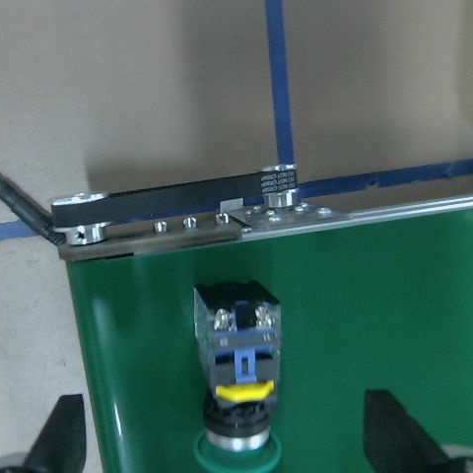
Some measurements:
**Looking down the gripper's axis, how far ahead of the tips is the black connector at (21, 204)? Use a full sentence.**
The approach-axis offset between the TCP and the black connector at (21, 204) is 10.1 cm.

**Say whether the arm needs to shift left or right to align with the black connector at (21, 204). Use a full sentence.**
To grasp the black connector at (21, 204), the jaws have to slide left.

